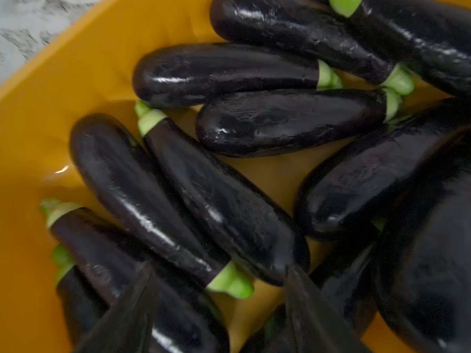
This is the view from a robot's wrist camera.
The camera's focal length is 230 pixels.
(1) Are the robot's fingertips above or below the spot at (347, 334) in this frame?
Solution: above
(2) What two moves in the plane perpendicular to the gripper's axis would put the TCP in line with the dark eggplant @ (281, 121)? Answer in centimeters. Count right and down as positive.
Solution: [+4.3, -3.6]
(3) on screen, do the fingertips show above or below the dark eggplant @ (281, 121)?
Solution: below
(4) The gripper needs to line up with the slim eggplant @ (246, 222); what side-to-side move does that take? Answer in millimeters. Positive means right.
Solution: +18
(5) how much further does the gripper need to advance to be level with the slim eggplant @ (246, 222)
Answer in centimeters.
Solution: 3.7
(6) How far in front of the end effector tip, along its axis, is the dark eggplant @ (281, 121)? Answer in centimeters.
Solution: 8.0
